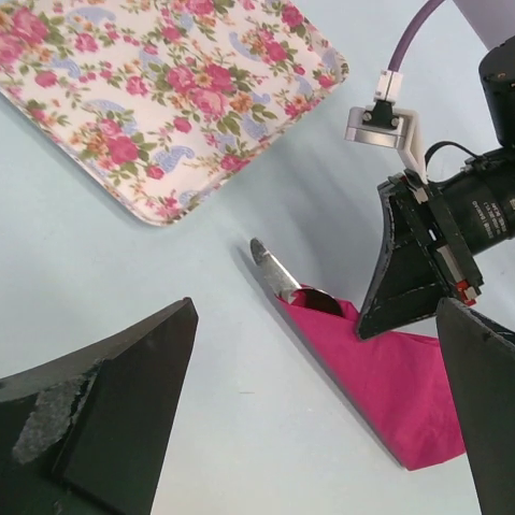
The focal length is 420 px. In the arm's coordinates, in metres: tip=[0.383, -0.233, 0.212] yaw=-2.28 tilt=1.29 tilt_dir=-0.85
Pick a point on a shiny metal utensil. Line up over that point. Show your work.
Shiny metal utensil: at (287, 288)
Spot straight below the gripper: (207, 372)
Offset right in the picture ≈ 0.055 m
Offset up in the picture ≈ 0.067 m
Picture right, in the arm's axes = (cos(yaw), sin(yaw)) = (cos(-2.28), sin(-2.28)) = (-0.651, -0.759)
Picture up, in the arm's axes = (-sin(yaw), cos(yaw)) = (0.759, -0.651)
Move = offset right · picture right + offset up · picture up = 0.055 · (-0.651, -0.759) + 0.067 · (0.759, -0.651) = (0.015, -0.085) m
Goal = tip + move = (0.383, -0.233) + (0.015, -0.085) = (0.398, -0.318) m
Distance to move = √(0.015² + (-0.085)²) = 0.086 m
Lined up to begin with (within 0.02 m)? 0.086 ≥ 0.02, so no
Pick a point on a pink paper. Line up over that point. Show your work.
Pink paper: at (392, 374)
Spot straight below the gripper: (207, 372)
Offset right in the picture ≈ 0.150 m
Offset up in the picture ≈ 0.001 m
Picture right, in the arm's axes = (cos(yaw), sin(yaw)) = (cos(-2.28), sin(-2.28)) = (-0.651, -0.759)
Picture up, in the arm's axes = (-sin(yaw), cos(yaw)) = (0.759, -0.651)
Move = offset right · picture right + offset up · picture up = 0.150 · (-0.651, -0.759) + 0.001 · (0.759, -0.651) = (-0.097, -0.115) m
Goal = tip + move = (0.383, -0.233) + (-0.097, -0.115) = (0.286, -0.348) m
Distance to move = √((-0.097)² + (-0.115)²) = 0.150 m
Lined up to begin with (within 0.02 m)? 0.150 ≥ 0.02, so no
